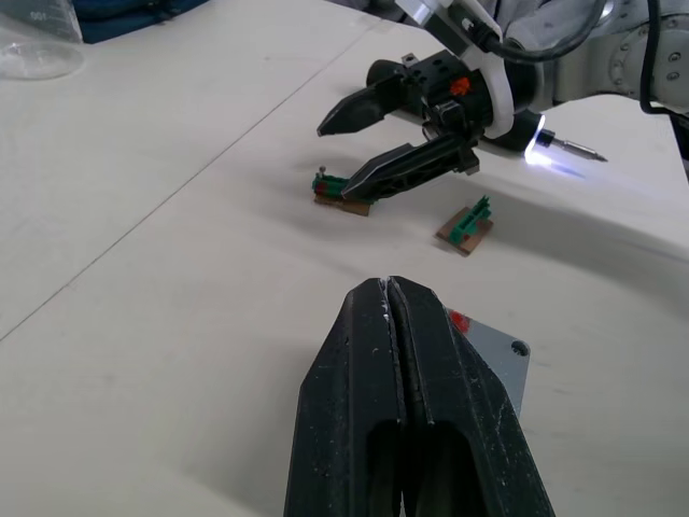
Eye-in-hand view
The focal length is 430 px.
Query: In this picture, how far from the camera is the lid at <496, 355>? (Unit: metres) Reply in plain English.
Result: The z-distance from the camera to the lid at <496, 355> is 0.171 metres.
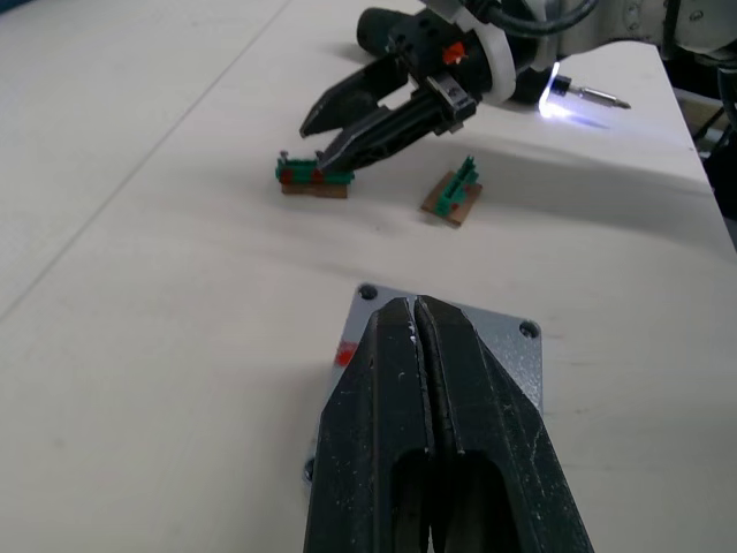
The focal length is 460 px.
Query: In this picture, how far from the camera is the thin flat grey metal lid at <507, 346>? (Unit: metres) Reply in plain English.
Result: The z-distance from the camera to the thin flat grey metal lid at <507, 346> is 0.156 metres.
